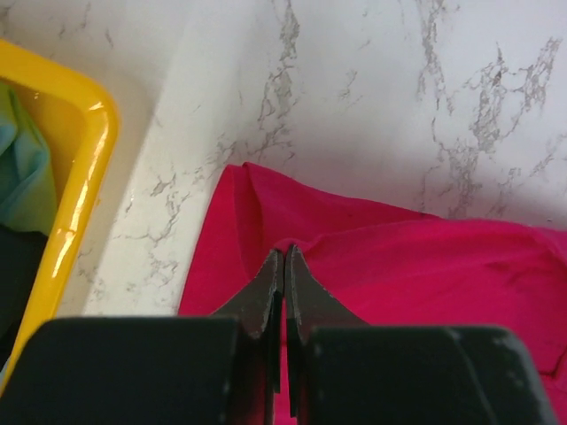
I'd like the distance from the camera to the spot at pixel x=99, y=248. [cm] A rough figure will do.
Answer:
21
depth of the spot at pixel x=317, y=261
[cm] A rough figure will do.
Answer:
24
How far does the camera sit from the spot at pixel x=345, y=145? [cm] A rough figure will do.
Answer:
23
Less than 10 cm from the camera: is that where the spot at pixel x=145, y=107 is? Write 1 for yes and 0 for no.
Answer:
0
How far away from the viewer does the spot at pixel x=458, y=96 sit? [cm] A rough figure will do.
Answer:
24
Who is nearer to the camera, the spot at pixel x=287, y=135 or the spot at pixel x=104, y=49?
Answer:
spot at pixel x=104, y=49
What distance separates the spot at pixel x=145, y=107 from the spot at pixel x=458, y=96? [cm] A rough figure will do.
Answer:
21
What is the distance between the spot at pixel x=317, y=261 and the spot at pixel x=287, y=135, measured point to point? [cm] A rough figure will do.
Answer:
9
